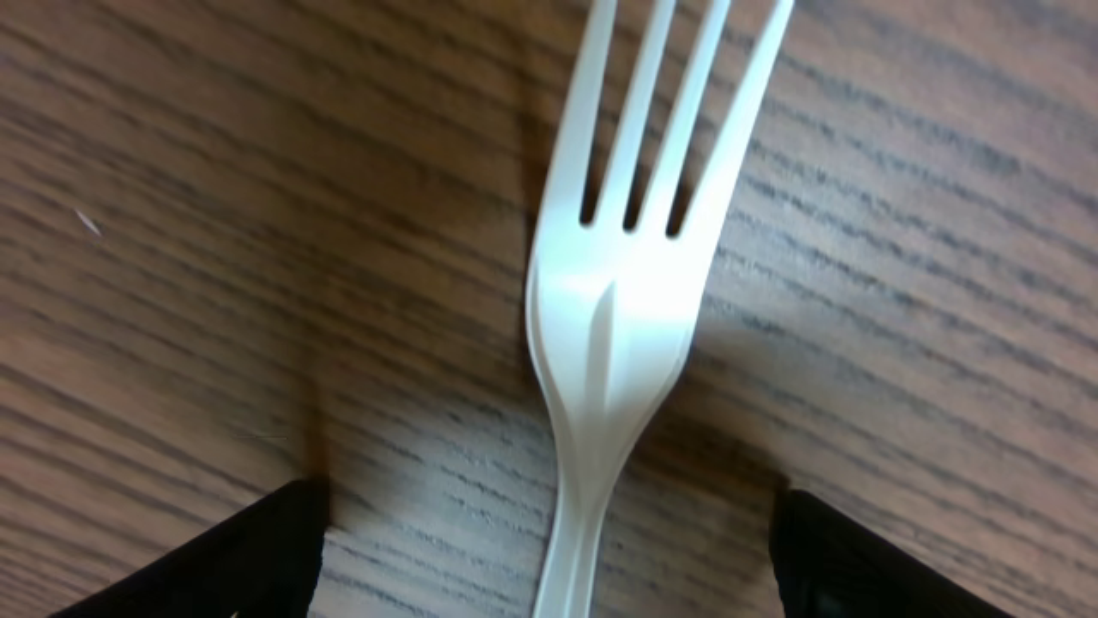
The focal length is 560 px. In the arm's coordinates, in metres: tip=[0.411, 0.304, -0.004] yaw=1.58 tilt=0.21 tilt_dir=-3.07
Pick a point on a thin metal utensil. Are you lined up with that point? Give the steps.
Thin metal utensil: at (615, 280)
Going straight down, the gripper lands at: (545, 500)
Offset right in the image ≈ 0.010 m
Offset up in the image ≈ 0.040 m
Image right, in the arm's axes = (cos(yaw), sin(yaw)) = (cos(1.58), sin(1.58)) = (-0.009, 1.000)
Image up, in the arm's axes = (-sin(yaw), cos(yaw)) = (-1.000, -0.009)
Move = offset right × image right + offset up × image up = 0.010 × (-0.009, 1.000) + 0.040 × (-1.000, -0.009) = (-0.040, 0.010) m
Goal = tip + move = (0.411, 0.304) + (-0.040, 0.010) = (0.371, 0.314) m
Length of the move = √((-0.040)² + 0.010²) = 0.041 m
Lined up (within 0.02 m)? 0.041 ≥ 0.02, so no
